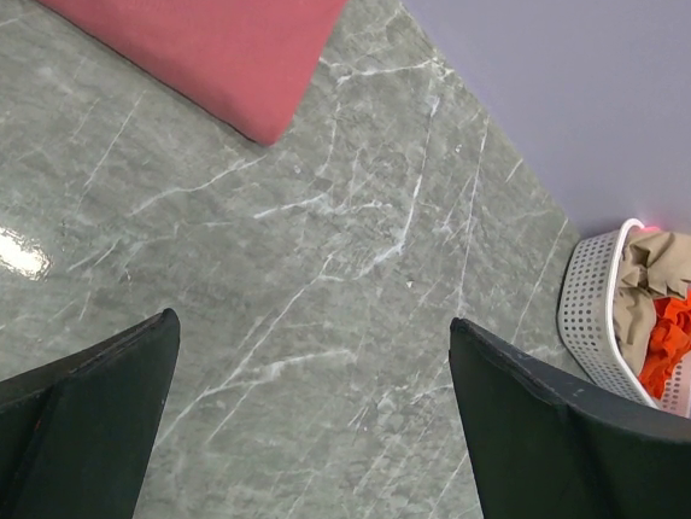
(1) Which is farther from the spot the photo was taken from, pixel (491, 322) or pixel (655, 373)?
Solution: pixel (655, 373)
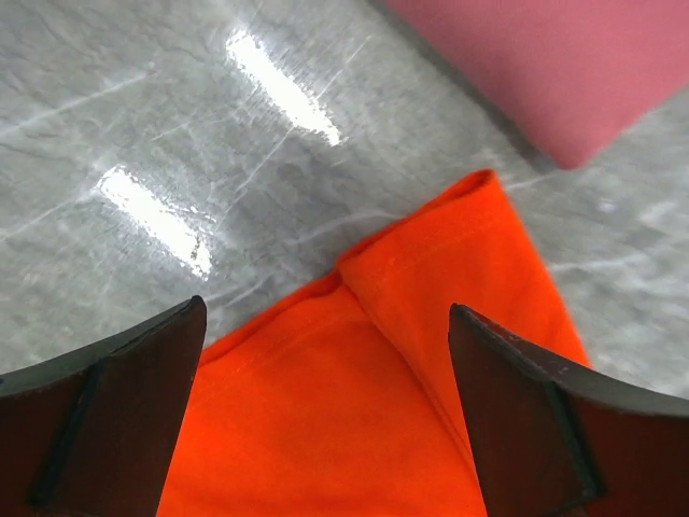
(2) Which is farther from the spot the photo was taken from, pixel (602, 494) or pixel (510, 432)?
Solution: pixel (510, 432)
